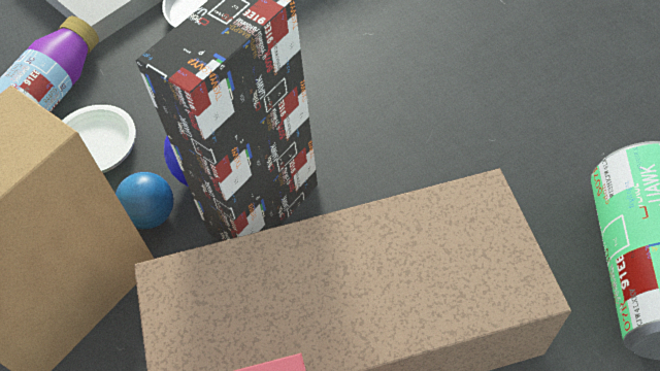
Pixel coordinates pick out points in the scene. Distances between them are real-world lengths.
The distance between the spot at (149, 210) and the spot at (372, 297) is 17.4 centimetres.
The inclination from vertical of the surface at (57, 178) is 0 degrees.
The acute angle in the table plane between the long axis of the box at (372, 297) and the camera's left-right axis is 15 degrees.
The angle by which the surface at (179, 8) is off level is 0 degrees.
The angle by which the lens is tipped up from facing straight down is 33 degrees.
